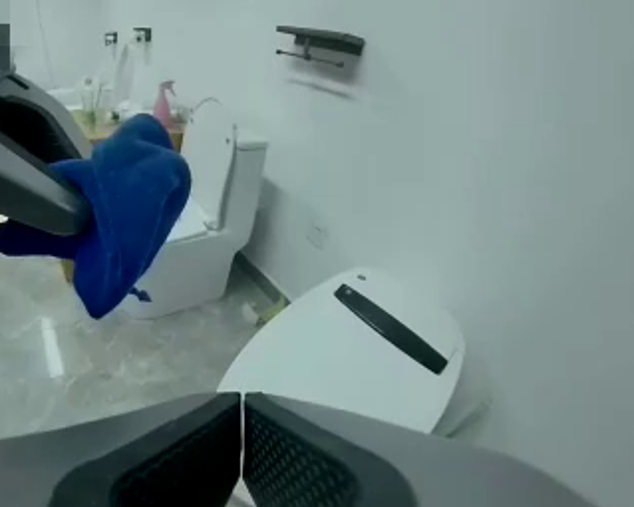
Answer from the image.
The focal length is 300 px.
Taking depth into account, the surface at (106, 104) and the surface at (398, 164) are 130.6 centimetres apart.
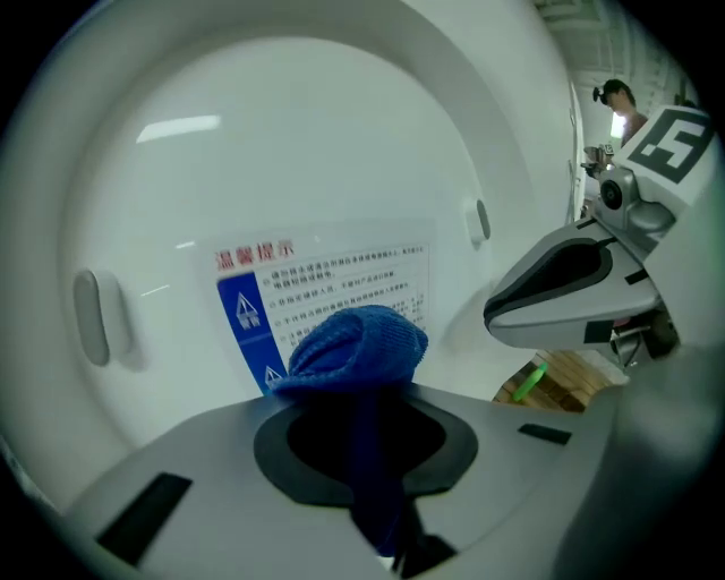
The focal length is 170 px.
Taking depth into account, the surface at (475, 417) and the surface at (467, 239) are 15.7 centimetres apart.
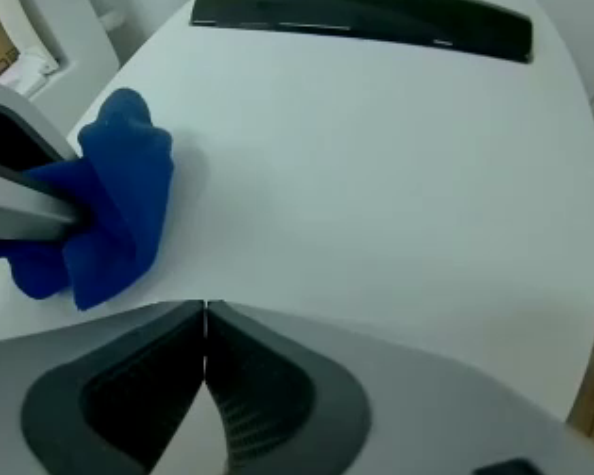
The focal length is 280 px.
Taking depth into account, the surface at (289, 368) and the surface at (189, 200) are 12.6 centimetres apart.
